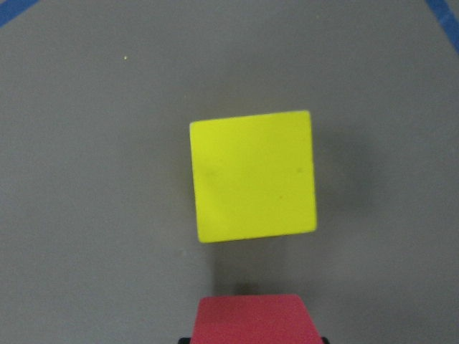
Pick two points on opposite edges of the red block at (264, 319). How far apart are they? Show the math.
Actual size ≈ 5.0 cm
Endpoints: (196, 319), (310, 319)
Size in pixels = 310 - 196 = 114 px
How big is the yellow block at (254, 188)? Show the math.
Actual size ≈ 5.0 cm
Endpoints: (248, 116), (259, 236)
Size in pixels = sqrt((259 - 248)^2 + (236 - 116)^2) = 121 px
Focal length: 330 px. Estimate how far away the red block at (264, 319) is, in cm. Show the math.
Depth = focal length * actual size / size in pixels = 330 * 5.0 / 114 = 14.5 cm
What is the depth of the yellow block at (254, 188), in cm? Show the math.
Depth = focal length * actual size / size in pixels = 330 * 5.0 / 121 = 13.6 cm
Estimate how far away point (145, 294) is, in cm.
18.9
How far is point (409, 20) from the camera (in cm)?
19.0
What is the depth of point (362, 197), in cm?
19.3
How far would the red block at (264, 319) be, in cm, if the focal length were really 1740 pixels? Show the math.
Depth = focal length * actual size / size in pixels = 1740 * 5.0 / 114 = 76.3 cm
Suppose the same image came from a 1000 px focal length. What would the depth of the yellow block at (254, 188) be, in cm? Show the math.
Depth = focal length * actual size / size in pixels = 1000 * 5.0 / 121 = 41.3 cm
